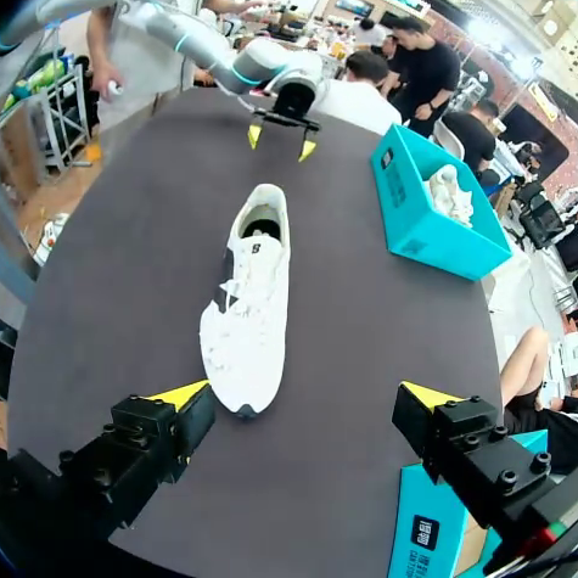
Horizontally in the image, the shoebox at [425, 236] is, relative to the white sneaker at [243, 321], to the right.
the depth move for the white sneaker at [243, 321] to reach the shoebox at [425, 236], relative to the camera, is farther
